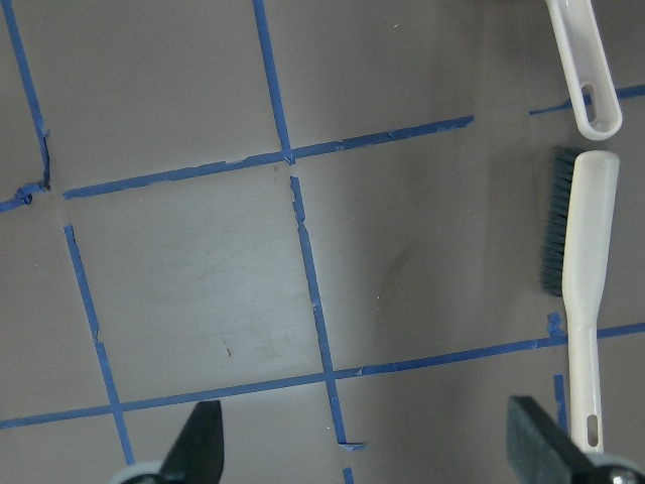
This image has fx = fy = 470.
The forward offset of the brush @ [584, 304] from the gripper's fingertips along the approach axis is 26.5 cm.
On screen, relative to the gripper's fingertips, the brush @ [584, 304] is higher.
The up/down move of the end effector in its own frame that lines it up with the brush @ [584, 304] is 2.7 cm down.
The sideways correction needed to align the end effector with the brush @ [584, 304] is 22.1 cm right.
